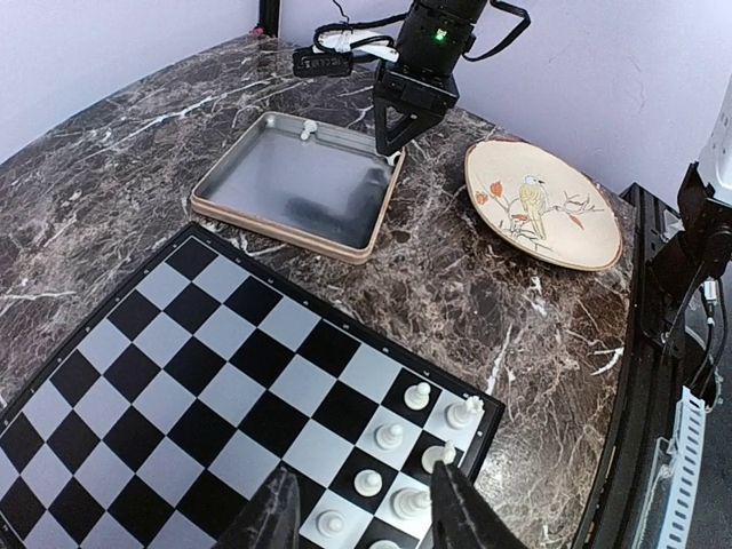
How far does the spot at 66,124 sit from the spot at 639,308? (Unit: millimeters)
722 millimetres

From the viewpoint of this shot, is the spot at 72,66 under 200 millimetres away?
no

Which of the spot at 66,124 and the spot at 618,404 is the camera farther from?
the spot at 66,124

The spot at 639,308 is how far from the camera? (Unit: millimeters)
335 millimetres

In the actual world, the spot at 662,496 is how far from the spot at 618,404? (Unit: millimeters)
96 millimetres

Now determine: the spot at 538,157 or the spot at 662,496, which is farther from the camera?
the spot at 538,157

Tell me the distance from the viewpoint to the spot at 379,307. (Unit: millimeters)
302 millimetres

